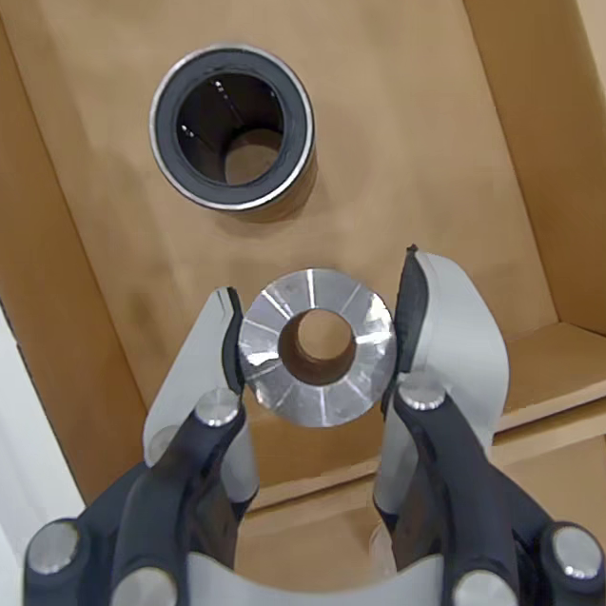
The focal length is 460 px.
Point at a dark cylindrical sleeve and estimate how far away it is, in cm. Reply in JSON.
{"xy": [232, 125], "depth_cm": 18.5}
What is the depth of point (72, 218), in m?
0.21
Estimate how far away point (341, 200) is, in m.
0.21
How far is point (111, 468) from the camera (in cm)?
17.4
